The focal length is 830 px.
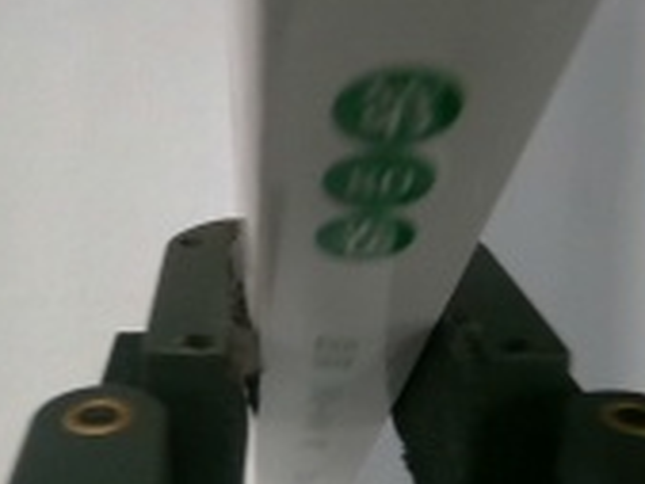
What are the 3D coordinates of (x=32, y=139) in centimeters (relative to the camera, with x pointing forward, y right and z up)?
(22.6, -8.1, 2.8)

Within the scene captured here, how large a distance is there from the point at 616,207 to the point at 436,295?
167 mm

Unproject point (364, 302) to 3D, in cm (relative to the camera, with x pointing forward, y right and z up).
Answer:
(8.1, 0.4, -0.6)

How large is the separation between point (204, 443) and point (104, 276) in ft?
0.445

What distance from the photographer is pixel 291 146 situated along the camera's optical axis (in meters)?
0.062

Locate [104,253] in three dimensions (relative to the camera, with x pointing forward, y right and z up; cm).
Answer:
(21.2, -5.7, -0.3)

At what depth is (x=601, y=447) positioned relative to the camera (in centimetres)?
7.1

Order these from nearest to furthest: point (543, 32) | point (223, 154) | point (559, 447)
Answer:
1. point (543, 32)
2. point (559, 447)
3. point (223, 154)

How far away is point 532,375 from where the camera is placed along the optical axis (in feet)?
0.265

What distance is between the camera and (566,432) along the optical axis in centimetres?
7.7

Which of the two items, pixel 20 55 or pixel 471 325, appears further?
pixel 20 55

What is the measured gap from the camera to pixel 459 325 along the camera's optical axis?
0.088m

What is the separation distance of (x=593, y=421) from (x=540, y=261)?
0.151 metres

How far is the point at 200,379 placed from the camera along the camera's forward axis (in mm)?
80

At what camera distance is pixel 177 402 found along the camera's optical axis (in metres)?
0.080

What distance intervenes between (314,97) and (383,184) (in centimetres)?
1.1

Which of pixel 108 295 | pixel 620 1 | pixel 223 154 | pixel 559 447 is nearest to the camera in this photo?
pixel 559 447

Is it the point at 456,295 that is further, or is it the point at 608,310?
the point at 608,310

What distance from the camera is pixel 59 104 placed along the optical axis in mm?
232

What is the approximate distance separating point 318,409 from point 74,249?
12.8 cm

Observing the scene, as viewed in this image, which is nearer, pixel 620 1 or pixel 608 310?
pixel 608 310

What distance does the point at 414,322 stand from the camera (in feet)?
0.280
